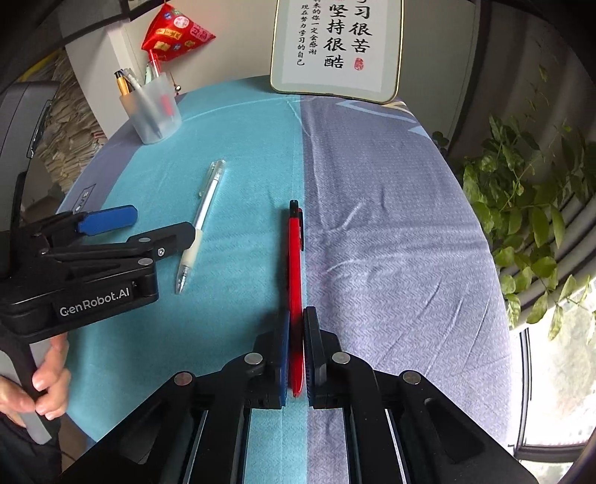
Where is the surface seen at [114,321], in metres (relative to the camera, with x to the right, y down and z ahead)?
(-0.142, 0.053, 0.133)

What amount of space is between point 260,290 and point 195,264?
54mm

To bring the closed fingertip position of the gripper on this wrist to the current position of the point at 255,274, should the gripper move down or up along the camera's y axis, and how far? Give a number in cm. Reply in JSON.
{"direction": "up", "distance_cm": 2.4}

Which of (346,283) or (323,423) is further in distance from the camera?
(346,283)

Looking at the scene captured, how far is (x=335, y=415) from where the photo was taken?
99mm

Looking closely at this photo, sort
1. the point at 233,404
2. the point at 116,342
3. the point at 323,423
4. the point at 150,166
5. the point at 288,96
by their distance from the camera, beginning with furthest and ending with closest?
1. the point at 288,96
2. the point at 150,166
3. the point at 116,342
4. the point at 323,423
5. the point at 233,404

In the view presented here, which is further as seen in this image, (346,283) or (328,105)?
(328,105)

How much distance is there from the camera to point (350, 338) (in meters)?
0.118

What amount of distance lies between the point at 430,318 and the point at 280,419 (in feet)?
0.344

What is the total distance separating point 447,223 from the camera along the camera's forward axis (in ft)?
0.499

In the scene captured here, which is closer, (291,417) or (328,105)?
(291,417)

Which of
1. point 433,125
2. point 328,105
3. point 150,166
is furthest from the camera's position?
point 433,125

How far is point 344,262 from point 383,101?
265 millimetres

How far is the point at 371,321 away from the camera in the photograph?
12.3 cm

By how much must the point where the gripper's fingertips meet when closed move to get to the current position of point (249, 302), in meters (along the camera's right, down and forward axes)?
(-0.029, -0.007, 0.007)

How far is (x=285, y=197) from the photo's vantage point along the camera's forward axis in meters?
0.177

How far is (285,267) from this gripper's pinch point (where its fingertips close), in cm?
3.3

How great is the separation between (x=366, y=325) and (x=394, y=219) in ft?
0.269

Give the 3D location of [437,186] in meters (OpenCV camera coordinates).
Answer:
(0.127, -0.061, 0.173)

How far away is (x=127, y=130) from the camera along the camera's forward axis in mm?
334

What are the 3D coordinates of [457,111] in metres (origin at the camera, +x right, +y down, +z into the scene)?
(0.561, -0.496, 0.533)

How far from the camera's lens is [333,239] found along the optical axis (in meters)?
0.152

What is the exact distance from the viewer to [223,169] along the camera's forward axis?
201mm

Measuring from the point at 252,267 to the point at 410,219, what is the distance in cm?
12.0

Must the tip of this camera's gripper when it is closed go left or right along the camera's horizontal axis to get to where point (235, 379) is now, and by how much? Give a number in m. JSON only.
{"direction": "left", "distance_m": 0.021}

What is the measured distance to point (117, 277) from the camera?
0.075 metres

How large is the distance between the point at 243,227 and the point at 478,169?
1.411 ft
